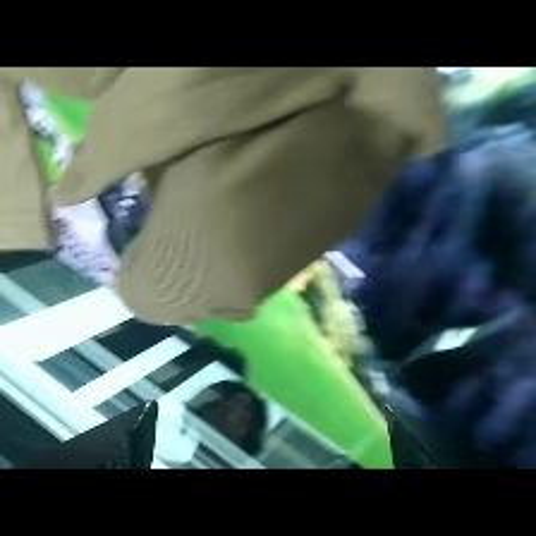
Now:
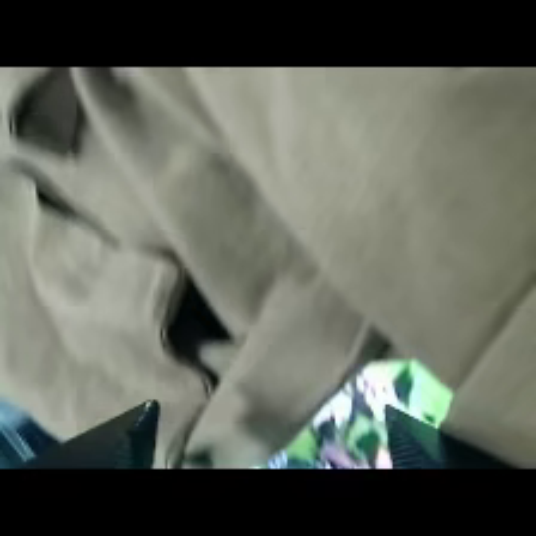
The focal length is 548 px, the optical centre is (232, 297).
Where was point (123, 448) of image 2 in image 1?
on the gripper
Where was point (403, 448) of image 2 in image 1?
on the gripper
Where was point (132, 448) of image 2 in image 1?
on the gripper
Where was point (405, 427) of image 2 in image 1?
on the gripper
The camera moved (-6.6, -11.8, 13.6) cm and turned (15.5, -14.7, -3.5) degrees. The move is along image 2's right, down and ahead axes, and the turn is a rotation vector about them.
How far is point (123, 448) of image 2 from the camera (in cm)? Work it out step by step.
Same point in image 1: it moves with the camera, so can't triangulate
Depth by eye ≈ 16.1 cm
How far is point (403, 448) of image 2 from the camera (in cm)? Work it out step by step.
Same point in image 1: it moves with the camera, so can't triangulate
Depth by eye ≈ 17.1 cm
